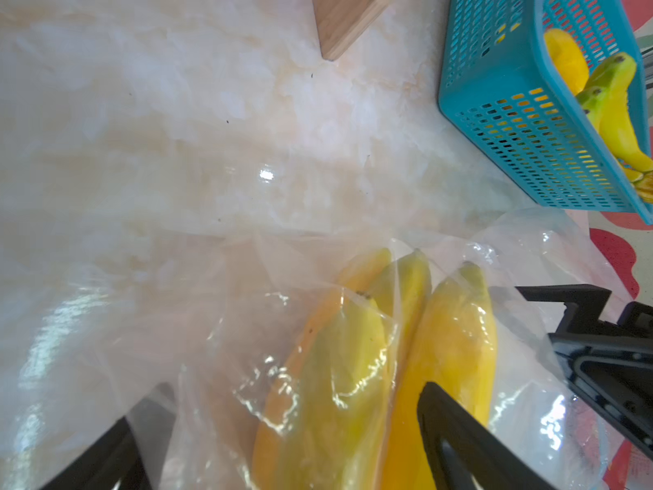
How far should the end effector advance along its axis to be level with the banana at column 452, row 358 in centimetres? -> 2.0 centimeters
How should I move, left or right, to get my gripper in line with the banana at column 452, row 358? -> right
